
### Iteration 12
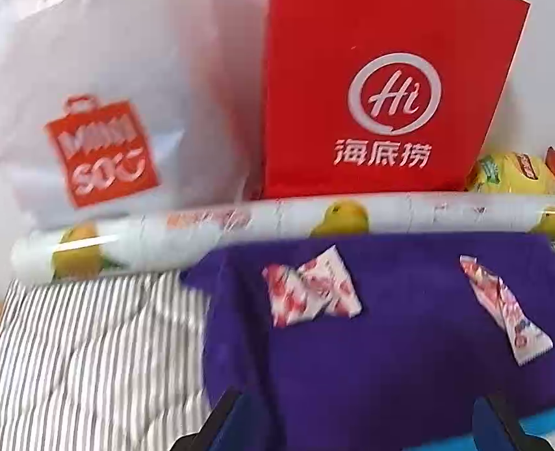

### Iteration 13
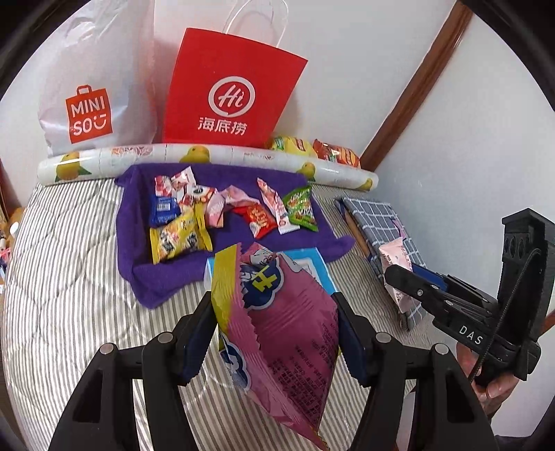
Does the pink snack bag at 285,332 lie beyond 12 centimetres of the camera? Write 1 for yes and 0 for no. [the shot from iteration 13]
0
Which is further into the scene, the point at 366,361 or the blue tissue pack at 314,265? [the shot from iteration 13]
The blue tissue pack at 314,265
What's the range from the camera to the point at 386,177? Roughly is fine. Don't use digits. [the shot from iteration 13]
Seventy centimetres
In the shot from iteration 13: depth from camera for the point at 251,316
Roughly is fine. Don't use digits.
Nine centimetres
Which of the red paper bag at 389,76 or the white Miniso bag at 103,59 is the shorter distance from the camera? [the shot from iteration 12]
The white Miniso bag
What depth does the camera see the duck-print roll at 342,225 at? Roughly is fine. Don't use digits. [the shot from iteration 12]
Thirty-six centimetres
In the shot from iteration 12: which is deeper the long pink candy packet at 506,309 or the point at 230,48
The point at 230,48
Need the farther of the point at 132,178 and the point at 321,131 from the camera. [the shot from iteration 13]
The point at 321,131
